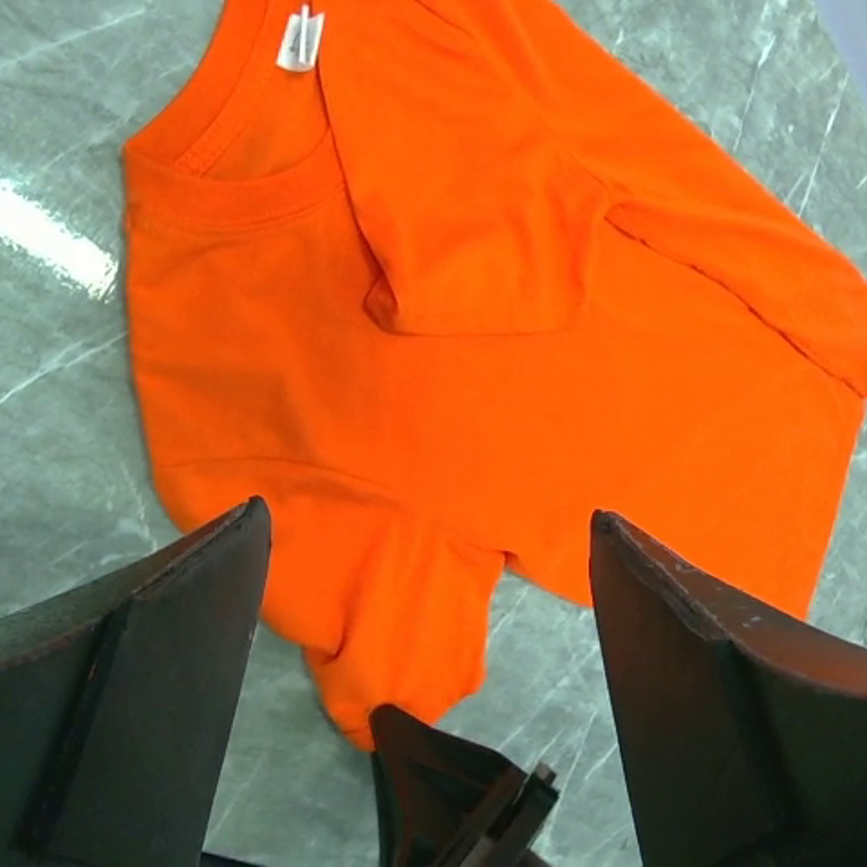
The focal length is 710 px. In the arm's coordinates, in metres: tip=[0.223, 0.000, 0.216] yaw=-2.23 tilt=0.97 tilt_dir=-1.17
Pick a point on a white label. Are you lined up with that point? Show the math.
White label: at (304, 27)
Going straight down, the gripper lands at: (185, 445)
Gap right in the image ~ 0.050 m
Gap up in the image ~ 0.187 m
Image right, in the arm's axes = (cos(yaw), sin(yaw)) = (cos(-2.23), sin(-2.23)) = (-0.612, -0.790)
Image up, in the arm's axes = (-sin(yaw), cos(yaw)) = (0.790, -0.612)
Move = gap right * image right + gap up * image up = 0.050 * (-0.612, -0.790) + 0.187 * (0.790, -0.612) = (0.117, -0.154) m
Goal = tip + move = (0.223, 0.000) + (0.117, -0.154) = (0.340, -0.154) m
Distance to move = sqrt(0.117**2 + (-0.154)**2) = 0.193 m
Lined up (within 0.02 m)? 0.193 >= 0.02, so no
